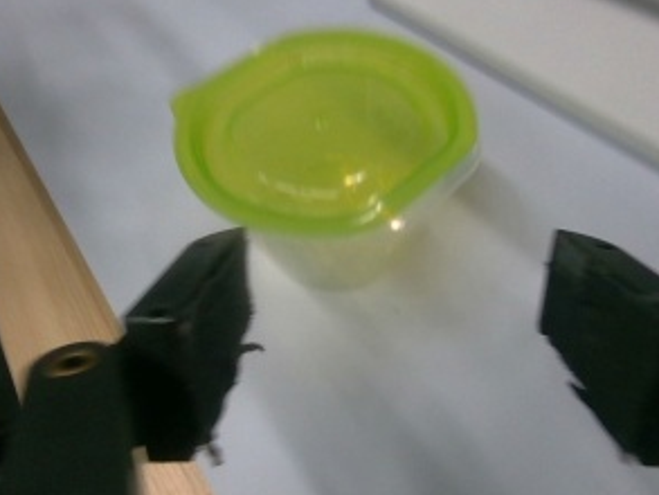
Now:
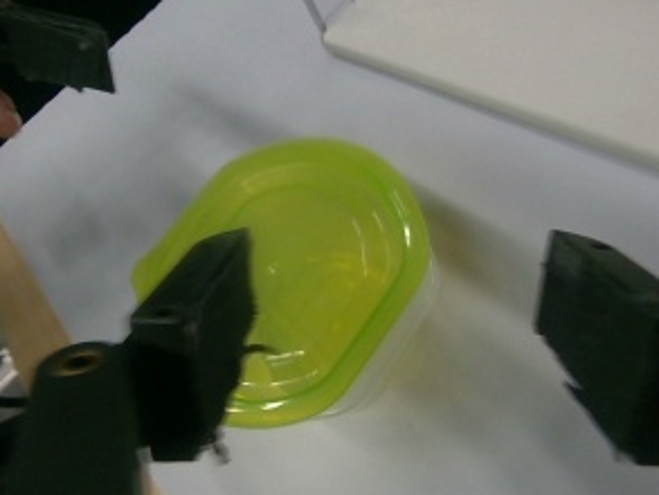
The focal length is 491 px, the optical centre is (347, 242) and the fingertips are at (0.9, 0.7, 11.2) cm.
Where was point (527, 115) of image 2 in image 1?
[544, 90]
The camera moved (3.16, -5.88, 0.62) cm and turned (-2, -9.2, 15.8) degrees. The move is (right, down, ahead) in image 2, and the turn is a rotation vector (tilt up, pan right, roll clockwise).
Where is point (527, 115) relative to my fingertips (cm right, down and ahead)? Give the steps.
Match in image 1: (544, 90)
Lens distortion: small
With the camera's turn undone = (544, 90) rotated by (2, 9.2, -15.8) degrees = (587, -5)
Shift in y = -5 − 115 = -120 px
Pixels from centre = -5 − 242 = -247 px
Depth = (focal length × move down − pixels from centre × move ahead) / shift = (491 × (-5.88) − (-247) × 0.62) / (-120) = (-2887.08 − (-153.14)) / (-120) = -2733.94 / (-120) = 22.8 cm
Right of the camera = (x − centre x) × depth / focal length = (527 − 347) × 22.8 / 491 = 8.4 cm
Down from the camera = (y − centre y) × depth / focal length = (115 − 242) × 22.8 / 491 = -5.9 cm
From the fingertips = (right, down, depth) − fingertips = (8.4, -5.9, 22.8) − (0.9, 0.7, 11.2) = (7.5, -6.6, 11.6) cm
Between the fingers? no
